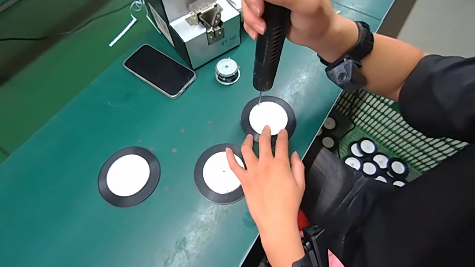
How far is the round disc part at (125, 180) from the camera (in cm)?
37.2
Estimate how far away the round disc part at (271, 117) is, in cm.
41.7
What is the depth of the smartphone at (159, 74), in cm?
46.0
